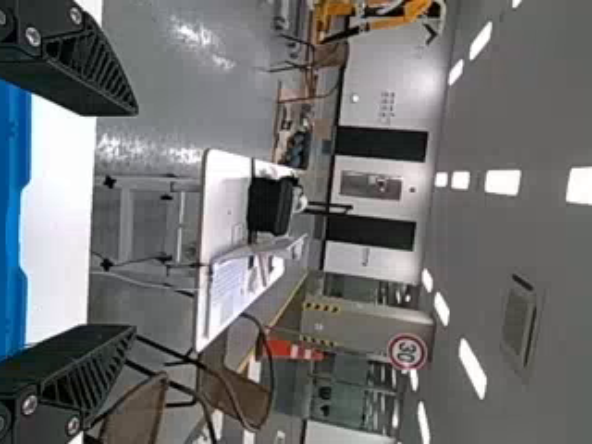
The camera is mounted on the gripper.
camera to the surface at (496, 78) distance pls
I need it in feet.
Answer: It's 18 ft away.
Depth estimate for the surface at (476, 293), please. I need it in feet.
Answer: It's 17 ft away.
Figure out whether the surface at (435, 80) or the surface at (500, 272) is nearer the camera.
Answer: The surface at (500, 272) is nearer.
